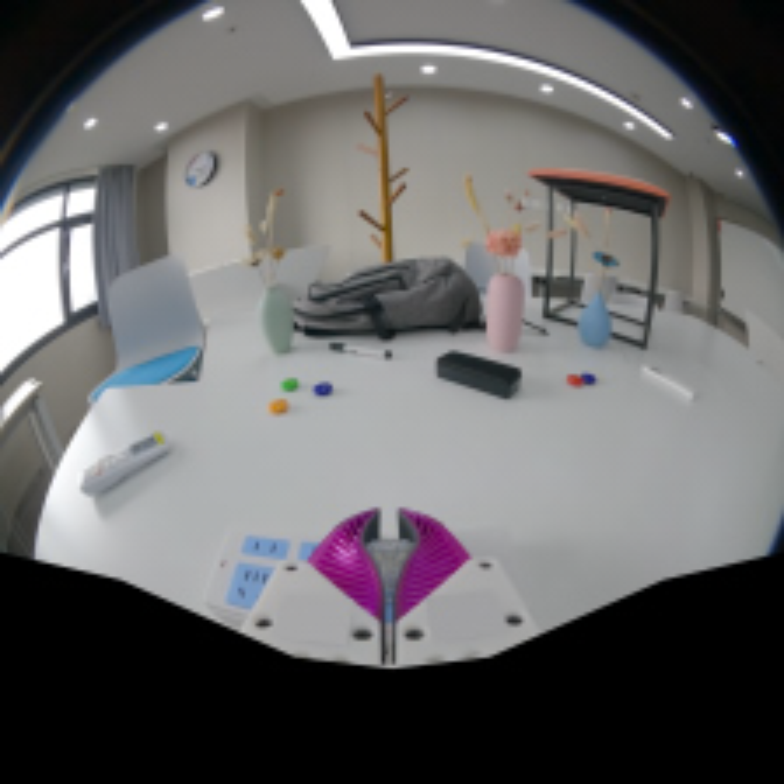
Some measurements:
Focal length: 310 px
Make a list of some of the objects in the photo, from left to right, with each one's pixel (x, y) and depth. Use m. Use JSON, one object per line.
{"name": "blue and white chair", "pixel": [155, 320], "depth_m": 0.911}
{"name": "wall clock", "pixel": [201, 169], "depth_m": 1.744}
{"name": "green vase", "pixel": [278, 313], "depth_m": 0.617}
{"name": "gray backpack", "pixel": [383, 299], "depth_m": 0.675}
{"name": "black rectangular case", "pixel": [463, 369], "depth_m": 0.462}
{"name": "pink vase", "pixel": [505, 295], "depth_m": 0.548}
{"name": "blue vase", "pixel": [596, 323], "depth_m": 0.590}

